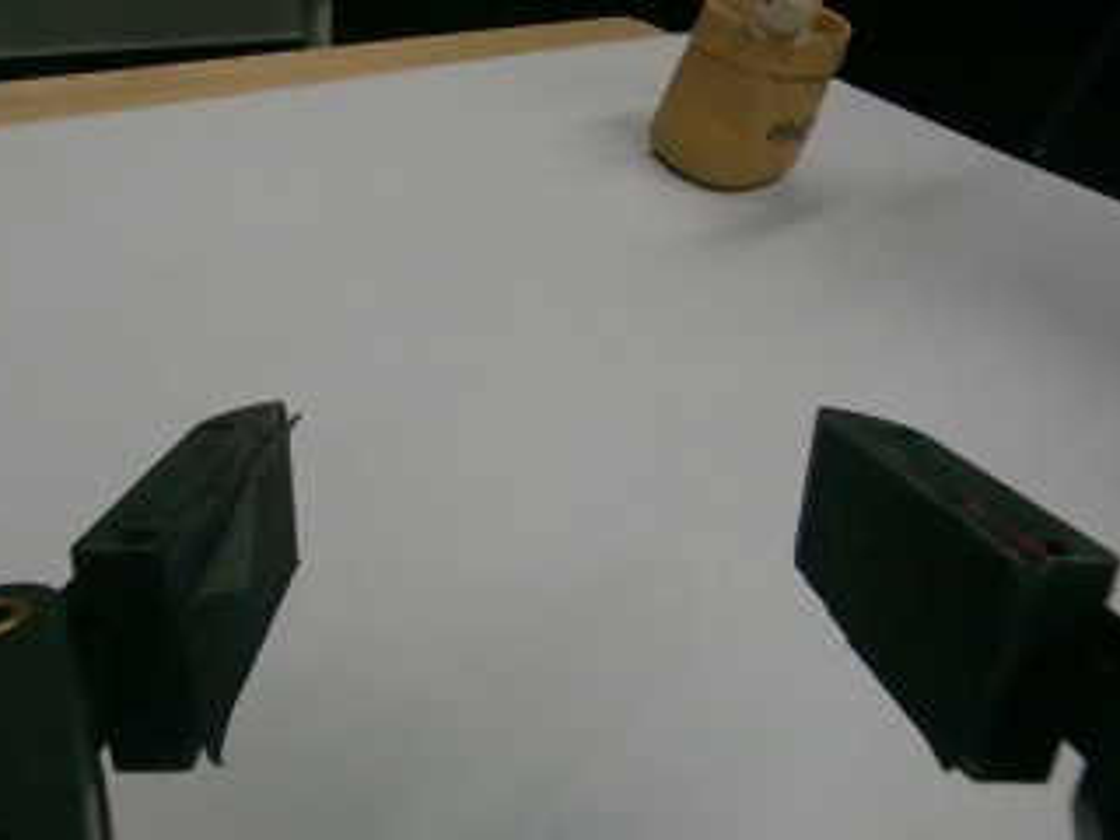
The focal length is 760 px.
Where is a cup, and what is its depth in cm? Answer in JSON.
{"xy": [743, 106], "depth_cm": 37.0}
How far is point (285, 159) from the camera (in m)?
0.359
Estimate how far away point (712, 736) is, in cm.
18.2
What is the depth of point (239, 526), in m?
0.077
